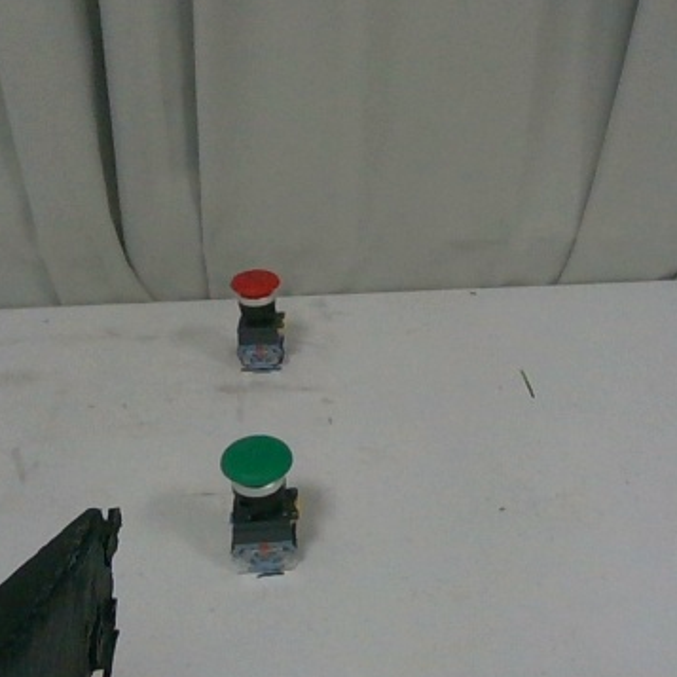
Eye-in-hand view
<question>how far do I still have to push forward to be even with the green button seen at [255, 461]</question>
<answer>About 0.235 metres, forward only.</answer>
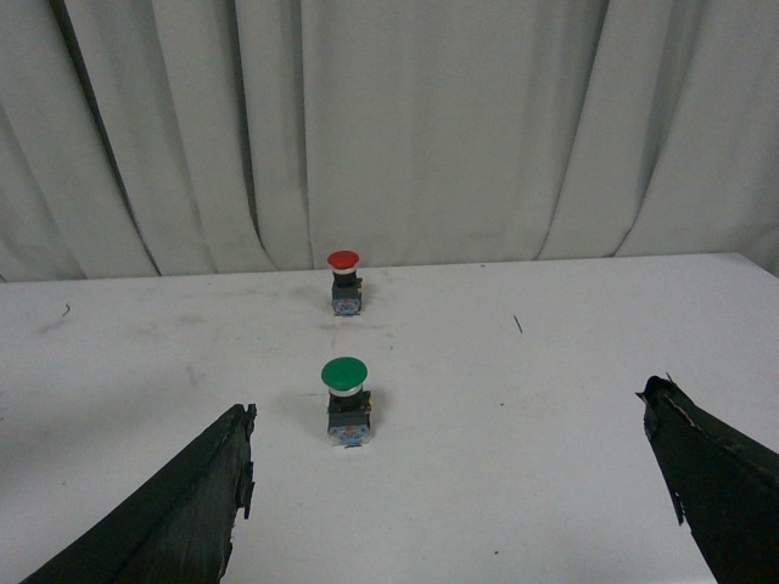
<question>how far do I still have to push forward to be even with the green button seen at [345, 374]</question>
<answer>About 0.235 metres, forward only.</answer>
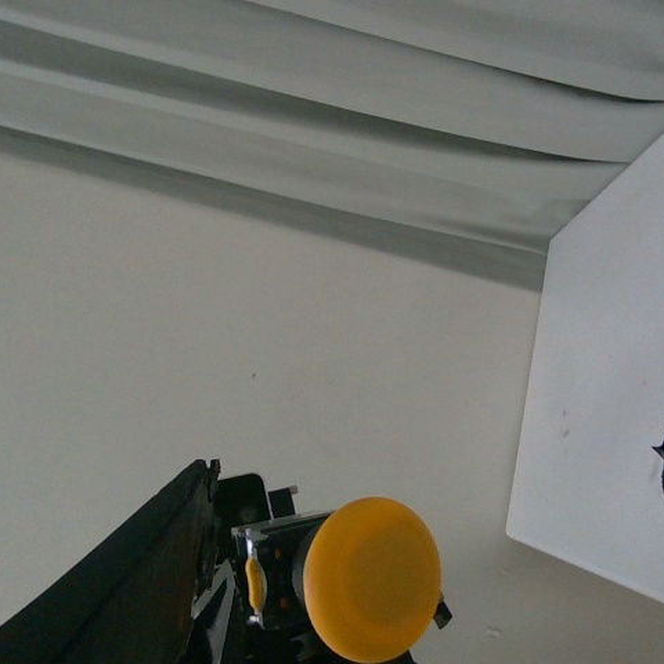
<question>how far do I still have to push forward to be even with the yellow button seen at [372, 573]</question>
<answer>About 0.006 metres, forward only.</answer>
